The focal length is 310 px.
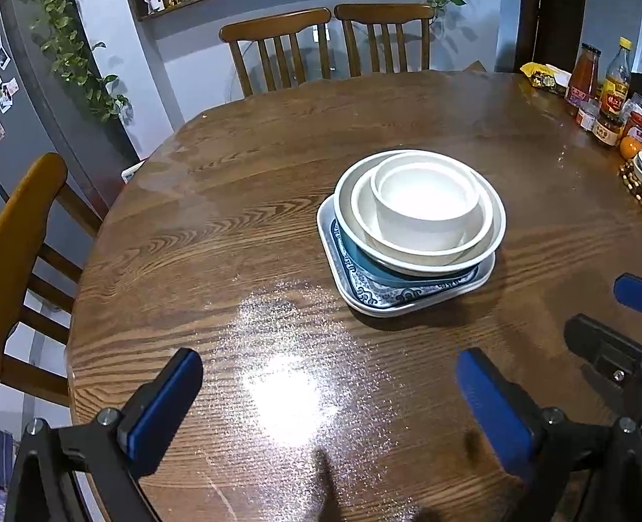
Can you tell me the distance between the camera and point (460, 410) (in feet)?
0.620

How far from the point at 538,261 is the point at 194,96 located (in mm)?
1515

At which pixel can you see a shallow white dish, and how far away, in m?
(344, 217), 0.229 m

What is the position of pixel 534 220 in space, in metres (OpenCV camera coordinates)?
(0.245, -0.048, 0.290)

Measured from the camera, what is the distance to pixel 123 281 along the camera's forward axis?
1.022 ft

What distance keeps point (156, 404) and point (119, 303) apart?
0.282 m

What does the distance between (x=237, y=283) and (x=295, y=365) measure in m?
0.103

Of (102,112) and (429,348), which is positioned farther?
(102,112)

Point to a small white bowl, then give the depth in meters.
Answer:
(424, 202), 0.222 meters

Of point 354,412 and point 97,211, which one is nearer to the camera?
point 354,412

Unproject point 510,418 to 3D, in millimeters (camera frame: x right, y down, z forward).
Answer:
(52, 44, 64)

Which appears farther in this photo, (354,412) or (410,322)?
(410,322)

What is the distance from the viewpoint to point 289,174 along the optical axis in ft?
1.267

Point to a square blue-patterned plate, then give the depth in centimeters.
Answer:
[382,289], 25.3 centimeters

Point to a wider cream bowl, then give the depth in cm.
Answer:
(482, 232), 20.1 cm

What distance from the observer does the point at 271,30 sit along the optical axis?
926 millimetres

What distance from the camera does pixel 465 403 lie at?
7.52 inches

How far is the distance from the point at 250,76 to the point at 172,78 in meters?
0.388

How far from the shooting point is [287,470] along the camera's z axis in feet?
0.590

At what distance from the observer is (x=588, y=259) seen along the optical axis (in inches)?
9.68

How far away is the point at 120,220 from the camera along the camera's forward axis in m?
0.391

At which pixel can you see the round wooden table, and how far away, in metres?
(232, 217), 0.350 metres
